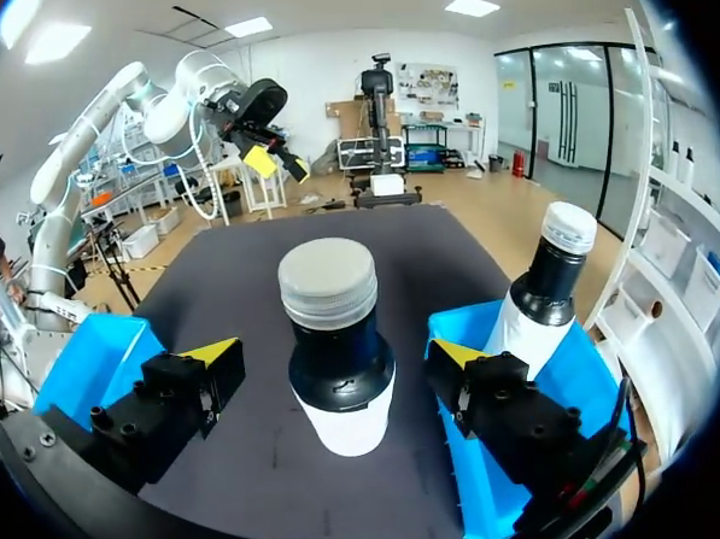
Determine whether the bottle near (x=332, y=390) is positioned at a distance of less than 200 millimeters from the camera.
yes
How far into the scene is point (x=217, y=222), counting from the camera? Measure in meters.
2.499
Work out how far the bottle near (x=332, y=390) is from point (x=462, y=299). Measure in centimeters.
29.1
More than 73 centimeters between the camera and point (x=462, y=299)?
no
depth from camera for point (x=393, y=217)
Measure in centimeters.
59.5
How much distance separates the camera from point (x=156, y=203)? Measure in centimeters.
346.5
